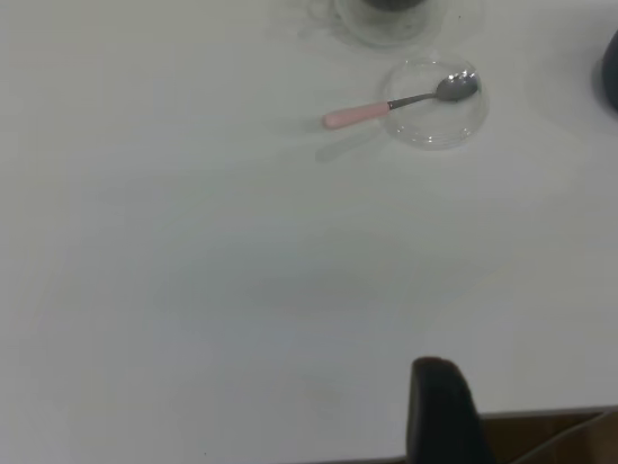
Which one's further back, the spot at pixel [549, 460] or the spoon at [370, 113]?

Looks like the spot at pixel [549, 460].

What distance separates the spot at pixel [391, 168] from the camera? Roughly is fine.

Estimated at 54 cm.

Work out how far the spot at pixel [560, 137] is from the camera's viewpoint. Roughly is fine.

That's 55 cm.

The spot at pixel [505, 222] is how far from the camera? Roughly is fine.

Roughly 52 cm.

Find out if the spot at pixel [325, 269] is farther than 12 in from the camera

yep

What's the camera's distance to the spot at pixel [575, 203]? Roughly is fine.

About 53 cm from the camera.

